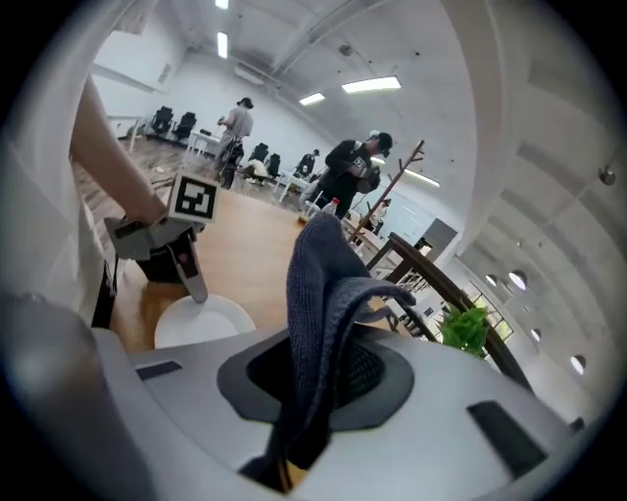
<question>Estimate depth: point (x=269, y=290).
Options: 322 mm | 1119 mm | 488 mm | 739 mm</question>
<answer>322 mm</answer>
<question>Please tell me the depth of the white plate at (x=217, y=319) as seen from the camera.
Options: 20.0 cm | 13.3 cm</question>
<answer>20.0 cm</answer>
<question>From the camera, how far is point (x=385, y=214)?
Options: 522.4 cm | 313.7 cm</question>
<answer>522.4 cm</answer>
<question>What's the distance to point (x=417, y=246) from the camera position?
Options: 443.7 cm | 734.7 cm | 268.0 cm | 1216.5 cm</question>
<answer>443.7 cm</answer>
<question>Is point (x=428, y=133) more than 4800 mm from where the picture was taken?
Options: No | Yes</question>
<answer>No</answer>
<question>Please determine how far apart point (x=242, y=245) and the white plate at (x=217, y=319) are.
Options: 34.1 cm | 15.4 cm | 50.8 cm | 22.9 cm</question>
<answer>22.9 cm</answer>
